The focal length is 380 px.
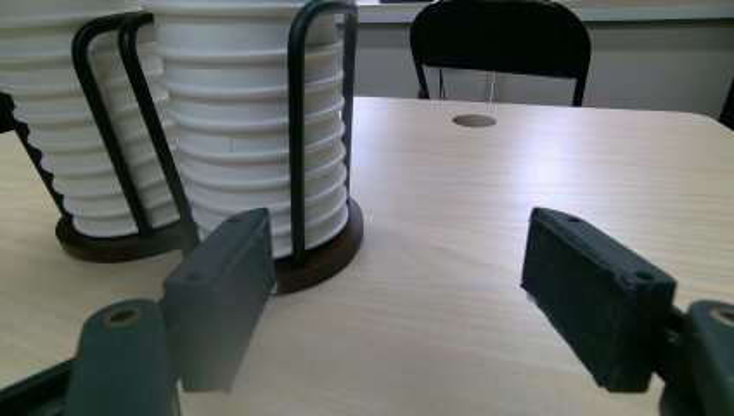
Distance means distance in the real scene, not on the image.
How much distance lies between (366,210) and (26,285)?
0.202 meters

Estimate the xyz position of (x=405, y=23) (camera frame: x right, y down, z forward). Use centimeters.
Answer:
(15.6, -72.0, 146.9)

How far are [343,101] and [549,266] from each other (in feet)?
0.442

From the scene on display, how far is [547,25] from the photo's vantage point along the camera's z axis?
798 mm

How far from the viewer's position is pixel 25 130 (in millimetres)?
206

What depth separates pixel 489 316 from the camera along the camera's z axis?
0.576ft

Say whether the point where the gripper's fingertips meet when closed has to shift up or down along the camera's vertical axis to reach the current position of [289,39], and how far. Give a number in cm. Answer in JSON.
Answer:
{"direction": "up", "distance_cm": 7.2}

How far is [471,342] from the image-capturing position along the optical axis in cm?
16.3

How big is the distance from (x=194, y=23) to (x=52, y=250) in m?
0.189

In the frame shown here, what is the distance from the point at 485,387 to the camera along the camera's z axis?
14.4cm

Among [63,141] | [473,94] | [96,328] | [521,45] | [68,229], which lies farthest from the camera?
[473,94]

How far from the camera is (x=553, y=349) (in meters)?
0.158

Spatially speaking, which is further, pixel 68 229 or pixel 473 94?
pixel 473 94

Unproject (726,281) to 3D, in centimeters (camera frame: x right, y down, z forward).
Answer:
(18.2, 3.8, 18.9)

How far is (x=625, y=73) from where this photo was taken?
130.7 cm

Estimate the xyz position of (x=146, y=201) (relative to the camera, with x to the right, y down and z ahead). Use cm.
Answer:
(-13.0, -0.3, 22.1)

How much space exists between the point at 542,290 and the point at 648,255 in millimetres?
163

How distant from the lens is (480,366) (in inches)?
5.99

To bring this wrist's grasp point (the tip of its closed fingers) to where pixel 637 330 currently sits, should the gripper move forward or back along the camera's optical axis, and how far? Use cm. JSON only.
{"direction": "back", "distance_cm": 4.5}

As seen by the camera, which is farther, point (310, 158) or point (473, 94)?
point (473, 94)

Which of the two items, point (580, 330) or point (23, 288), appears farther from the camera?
point (23, 288)

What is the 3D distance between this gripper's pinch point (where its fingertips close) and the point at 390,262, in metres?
0.104

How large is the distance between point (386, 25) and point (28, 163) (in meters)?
1.382

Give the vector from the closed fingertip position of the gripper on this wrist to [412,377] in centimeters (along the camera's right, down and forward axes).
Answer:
(1.0, 6.1, 3.7)

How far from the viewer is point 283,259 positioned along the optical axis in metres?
0.197

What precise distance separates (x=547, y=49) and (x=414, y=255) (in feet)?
2.673

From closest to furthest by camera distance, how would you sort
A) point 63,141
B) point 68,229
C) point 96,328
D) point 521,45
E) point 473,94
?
point 96,328
point 63,141
point 68,229
point 521,45
point 473,94
